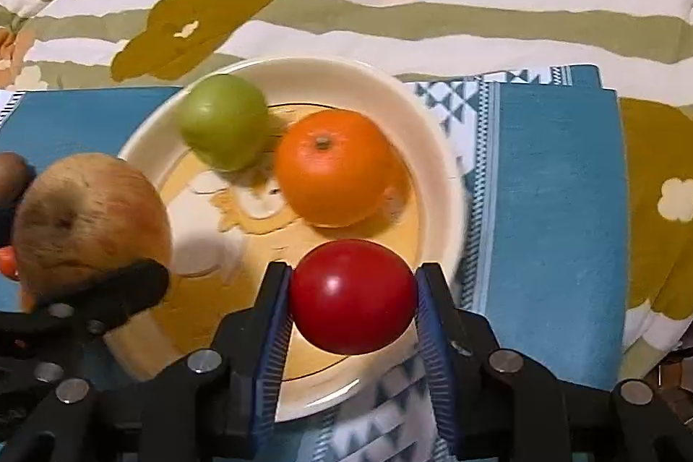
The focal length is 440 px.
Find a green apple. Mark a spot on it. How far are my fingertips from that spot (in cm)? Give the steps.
Where the fingertips would meet: pixel (355, 288), depth ≈ 12.9 cm
Green apple: pixel (225, 121), depth ≈ 22.0 cm
Ahead = object depth − fingertip depth = 22.0 − 12.9 = 9.1 cm
Right of the fingertips ≈ -6.5 cm
Down from the fingertips ≈ -6.0 cm
Straight-line distance = √(ahead² + right² + down²) = √(9.1² + (-6.5)² + (-6.0)²) = 12.7 cm
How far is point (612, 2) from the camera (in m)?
0.495
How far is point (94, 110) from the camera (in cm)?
33.1
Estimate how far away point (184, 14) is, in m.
0.688
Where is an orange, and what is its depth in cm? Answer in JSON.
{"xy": [336, 168], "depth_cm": 19.4}
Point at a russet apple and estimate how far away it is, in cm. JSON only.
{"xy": [90, 222], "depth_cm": 13.8}
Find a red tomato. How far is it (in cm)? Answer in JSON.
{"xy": [354, 294], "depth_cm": 10.5}
